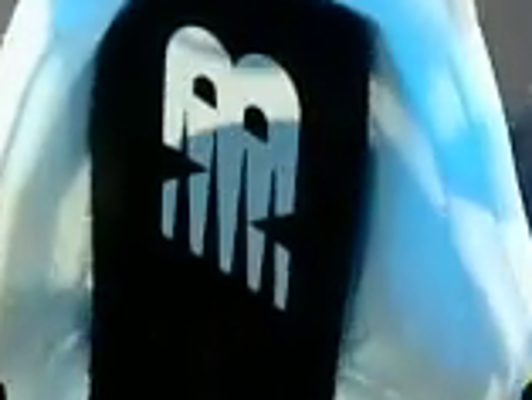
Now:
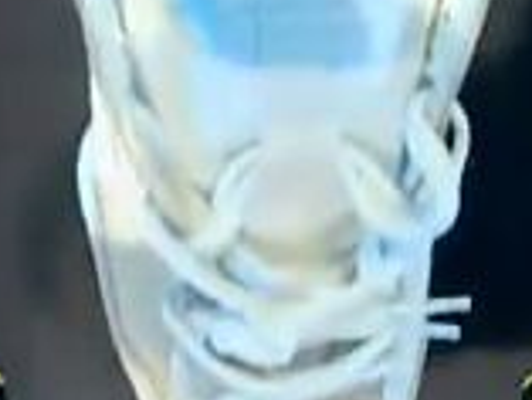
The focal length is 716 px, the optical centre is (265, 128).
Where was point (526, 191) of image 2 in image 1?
out of view
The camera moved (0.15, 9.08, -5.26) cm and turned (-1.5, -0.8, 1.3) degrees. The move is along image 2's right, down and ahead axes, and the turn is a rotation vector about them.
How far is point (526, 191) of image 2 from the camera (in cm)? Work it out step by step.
Same point in image 1: out of view, so can't triangulate
Depth ~ 25.8 cm
